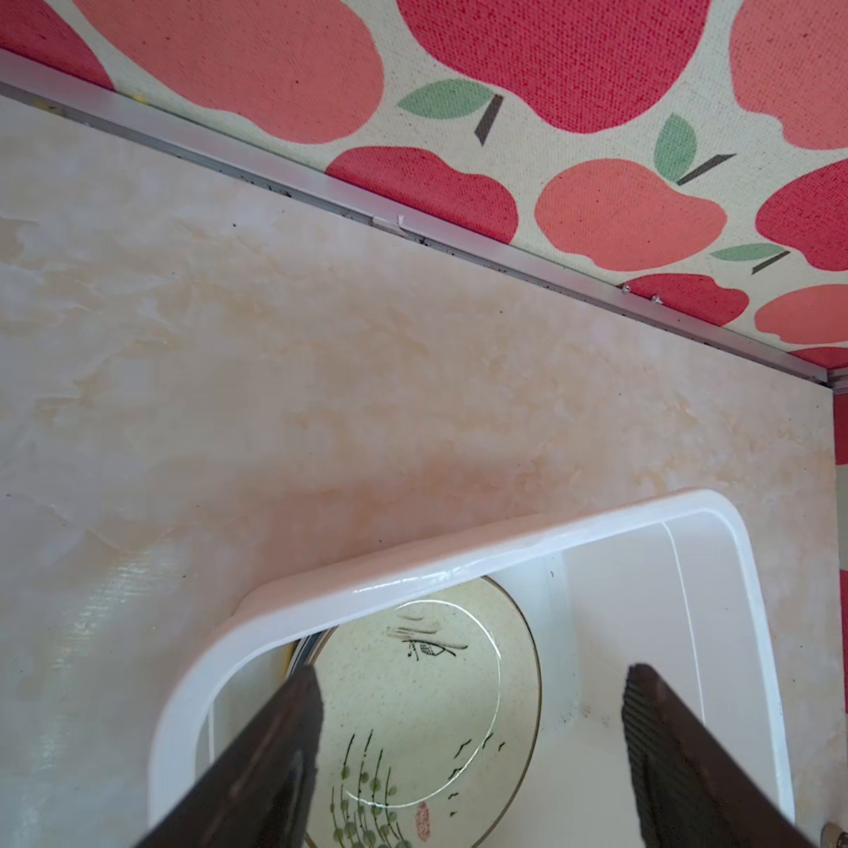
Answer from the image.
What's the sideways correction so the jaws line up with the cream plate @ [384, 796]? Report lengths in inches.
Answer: Left: 2.4 inches
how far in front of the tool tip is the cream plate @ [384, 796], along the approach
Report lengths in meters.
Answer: 0.113 meters
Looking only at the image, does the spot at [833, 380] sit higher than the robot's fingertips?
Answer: Yes
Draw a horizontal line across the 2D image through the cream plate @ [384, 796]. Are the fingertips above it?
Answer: Yes
